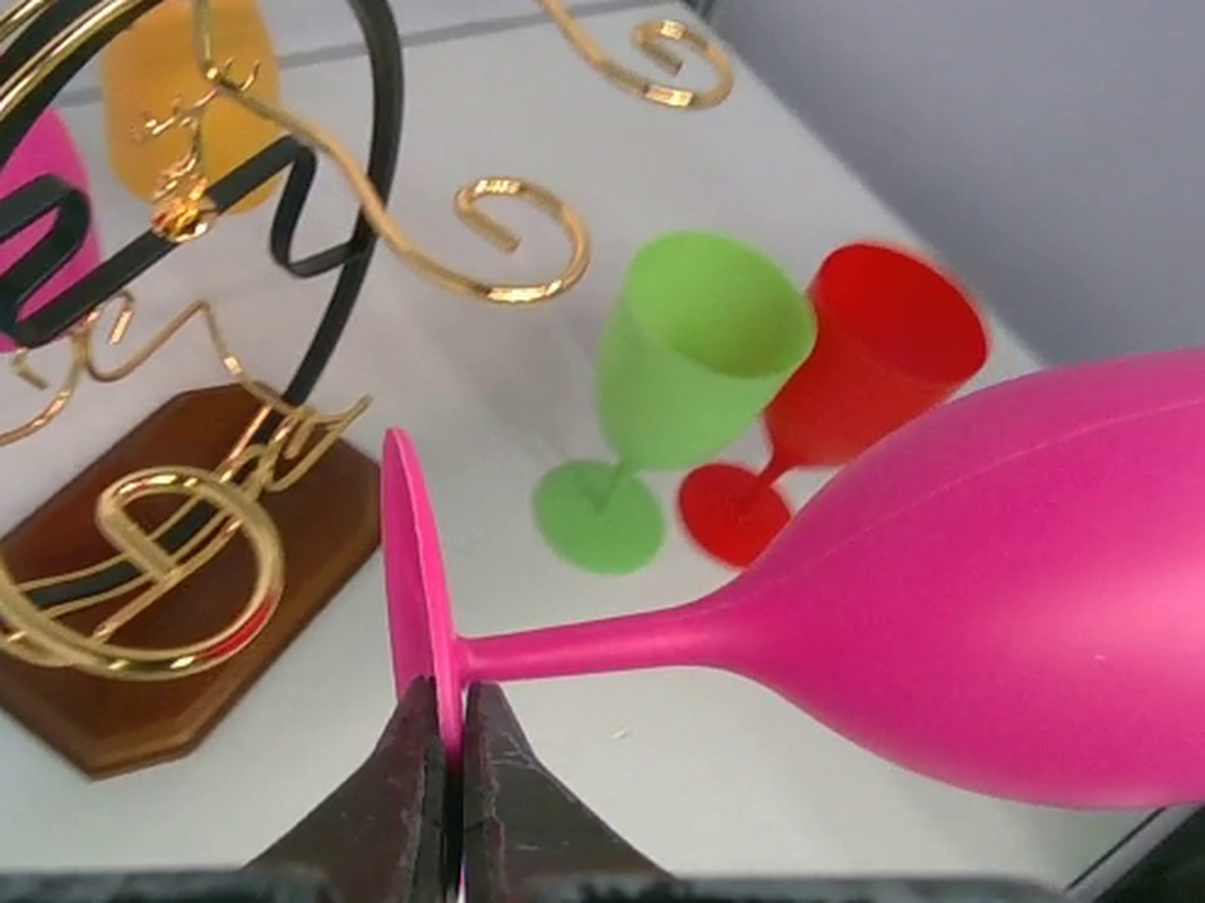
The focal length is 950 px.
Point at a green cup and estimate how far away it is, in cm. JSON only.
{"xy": [711, 330], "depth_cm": 43.6}
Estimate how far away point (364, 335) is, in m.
0.570
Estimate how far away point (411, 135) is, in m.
0.670
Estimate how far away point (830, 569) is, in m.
0.150
